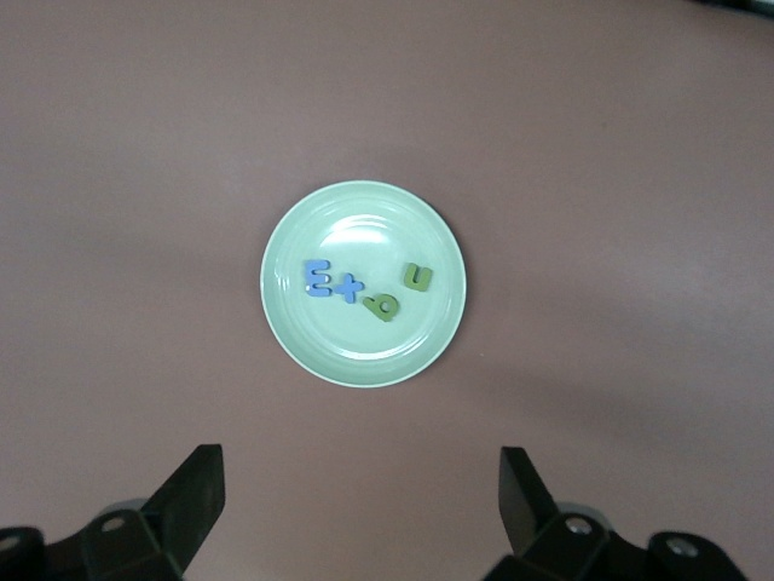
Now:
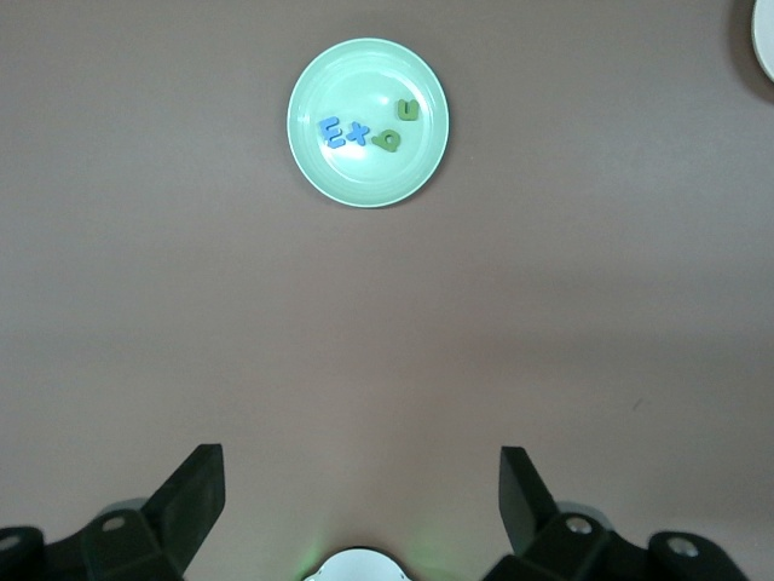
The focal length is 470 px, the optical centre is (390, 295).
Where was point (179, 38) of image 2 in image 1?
[162, 118]
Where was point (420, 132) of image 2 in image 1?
[427, 305]
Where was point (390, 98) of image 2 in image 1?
[396, 257]
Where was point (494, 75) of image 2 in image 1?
[536, 262]
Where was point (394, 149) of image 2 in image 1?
[390, 318]
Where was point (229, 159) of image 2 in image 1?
[186, 274]
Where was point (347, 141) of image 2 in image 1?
[334, 292]
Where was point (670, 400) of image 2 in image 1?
out of view
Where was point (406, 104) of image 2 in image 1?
[418, 270]
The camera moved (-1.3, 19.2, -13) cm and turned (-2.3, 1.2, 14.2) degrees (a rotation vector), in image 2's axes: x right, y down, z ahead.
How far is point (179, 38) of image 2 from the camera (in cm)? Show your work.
Match in image 1: (162, 118)
Lens distortion: small
Without the rotation = (162, 118) rotated by (2.3, -1.2, -14.2) degrees = (107, 159)
Disparity in y = 159 − 38 = 121 px
Pixels from centre = 159 − 295 = -136 px
Depth = (focal length × move down − pixels from centre × move ahead) / disparity = (470 × 19.2 − (-136) × (-13)) / 121 = (9024 − 1768) / 121 = 7256 / 121 = 60.0 cm
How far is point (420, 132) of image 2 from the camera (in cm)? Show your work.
Match in image 1: (427, 305)
Lens distortion: small
Without the rotation = (427, 305) rotated by (2.3, -1.2, -14.2) degrees = (416, 278)
Disparity in y = 278 − 132 = 146 px
Pixels from centre = 278 − 295 = -17 px
Depth = (focal length × move down − pixels from centre × move ahead) / disparity = (470 × 19.2 − (-17) × (-13)) / 146 = (9024 − 221) / 146 = 8803 / 146 = 60.3 cm
